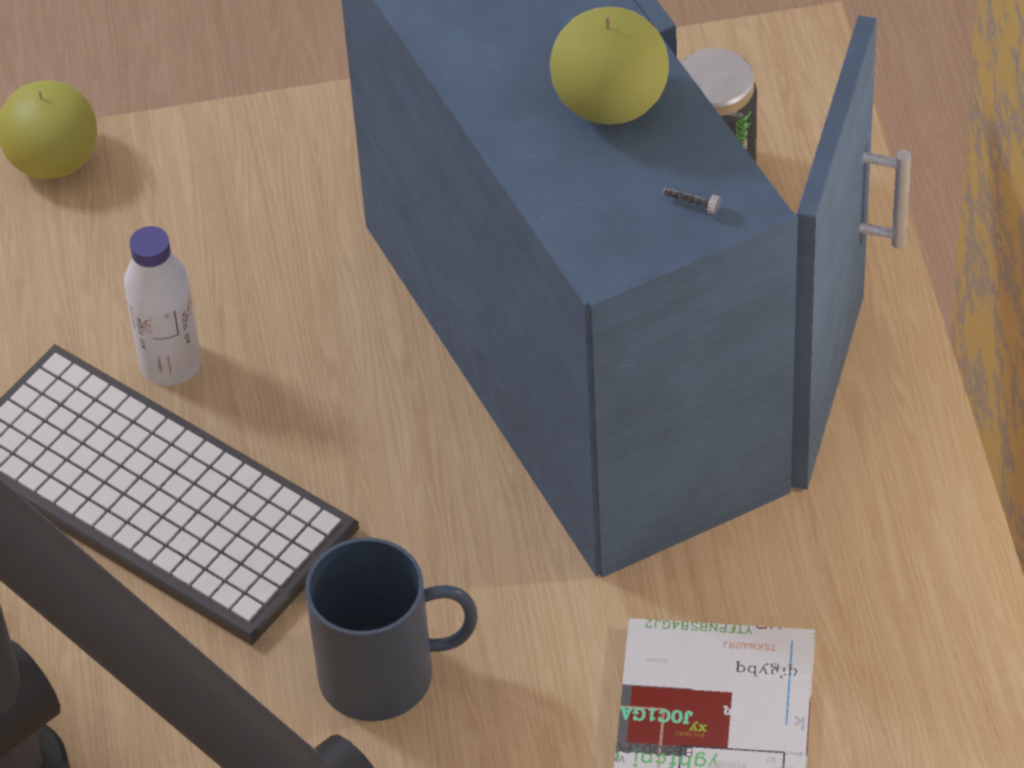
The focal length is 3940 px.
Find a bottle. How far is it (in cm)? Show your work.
Position in the image: (161, 310)
Edges: (129, 310), (191, 300)
Size in pixels = sqrt((191 - 129)^2 + (310 - 300)^2) = 63 px
Real size: about 4.8 cm
Distance from the camera = focal length * real size / size in pixels = 3940 * 4.8 / 63 = 300.2 cm
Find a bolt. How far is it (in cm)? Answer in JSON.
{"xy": [696, 200], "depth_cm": 272.4}
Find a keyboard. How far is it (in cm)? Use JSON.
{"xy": [162, 495], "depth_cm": 297.9}
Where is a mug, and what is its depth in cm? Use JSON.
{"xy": [376, 627], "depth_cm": 291.2}
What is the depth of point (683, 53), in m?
3.26
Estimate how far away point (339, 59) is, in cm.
411.3
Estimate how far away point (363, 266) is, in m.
3.13
